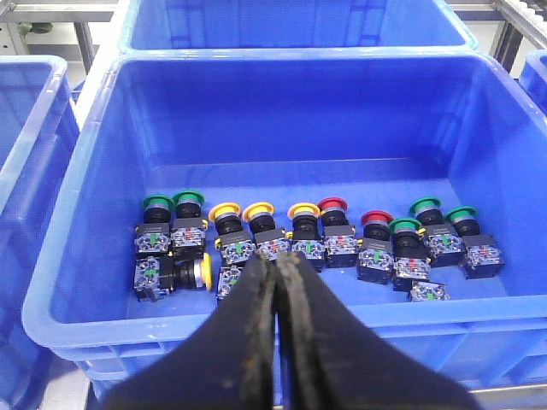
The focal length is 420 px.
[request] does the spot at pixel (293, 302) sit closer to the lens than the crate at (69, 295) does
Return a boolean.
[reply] true
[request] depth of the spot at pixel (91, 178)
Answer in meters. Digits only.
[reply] 0.343
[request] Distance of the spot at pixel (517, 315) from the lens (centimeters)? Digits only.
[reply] 26.3
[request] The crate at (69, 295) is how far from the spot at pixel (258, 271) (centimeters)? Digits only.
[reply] 23.8
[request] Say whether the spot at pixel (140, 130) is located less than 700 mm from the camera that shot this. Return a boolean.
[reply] true
